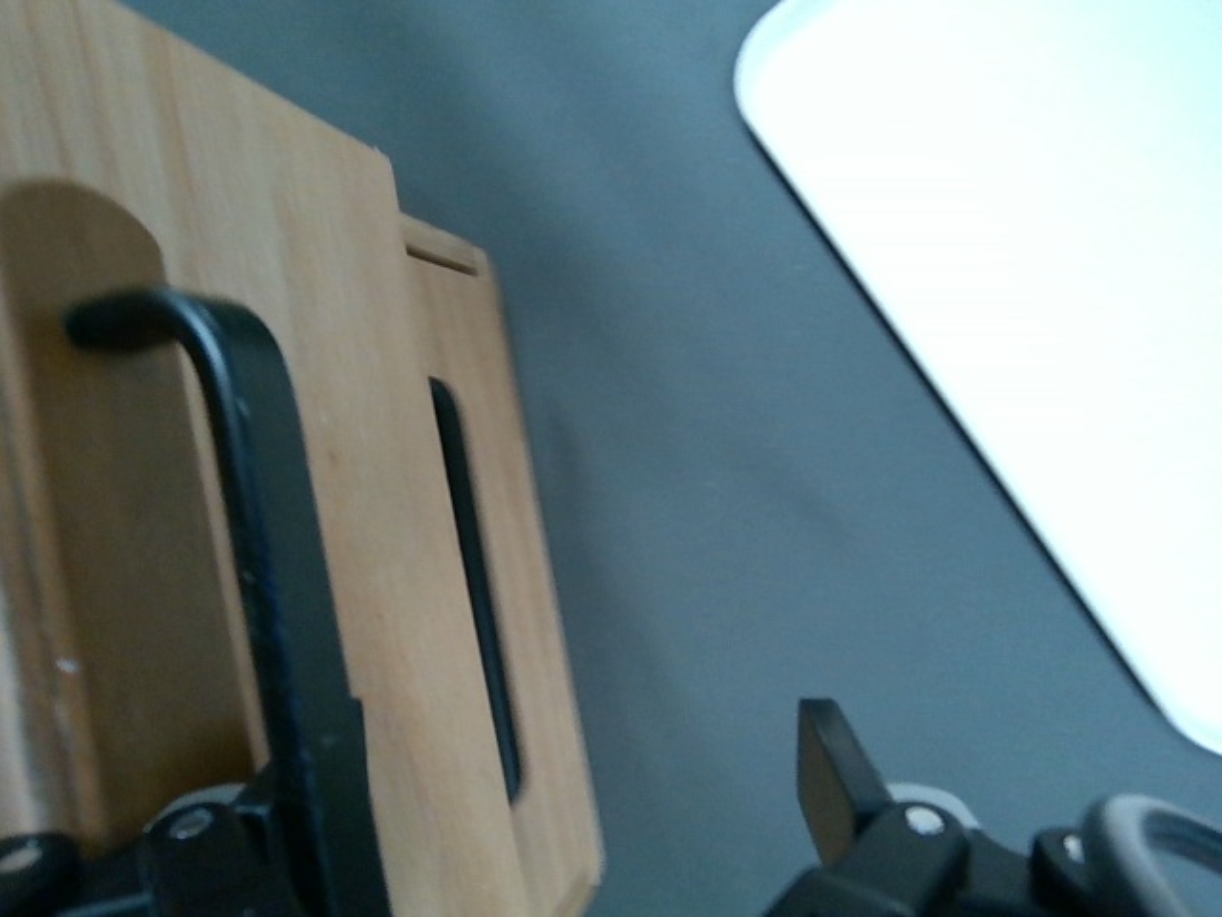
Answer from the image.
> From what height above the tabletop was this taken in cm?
36.1
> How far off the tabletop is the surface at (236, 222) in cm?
22.7
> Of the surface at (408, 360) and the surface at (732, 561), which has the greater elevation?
surface at (408, 360)
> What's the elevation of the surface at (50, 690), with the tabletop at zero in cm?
28.3
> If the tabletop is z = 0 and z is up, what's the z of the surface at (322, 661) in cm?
27.0
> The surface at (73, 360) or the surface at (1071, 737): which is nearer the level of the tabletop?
surface at (1071, 737)
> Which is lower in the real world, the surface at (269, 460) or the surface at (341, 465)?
surface at (341, 465)
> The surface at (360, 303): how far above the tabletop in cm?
18.9
